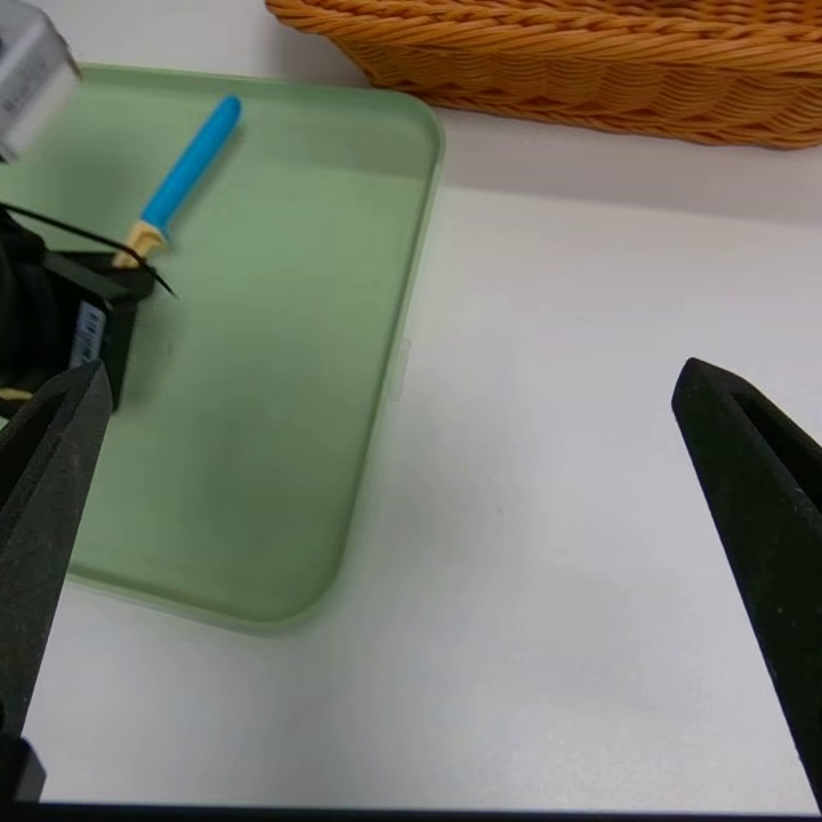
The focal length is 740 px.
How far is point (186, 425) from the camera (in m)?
0.340
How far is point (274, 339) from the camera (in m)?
0.348
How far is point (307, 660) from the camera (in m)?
0.300
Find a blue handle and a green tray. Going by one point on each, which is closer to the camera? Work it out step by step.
Blue handle: pixel (206, 146), depth ≈ 37.4 cm
Green tray: pixel (215, 526), depth ≈ 32.3 cm
Depths: 32.3 < 37.4
Closer to the camera: green tray
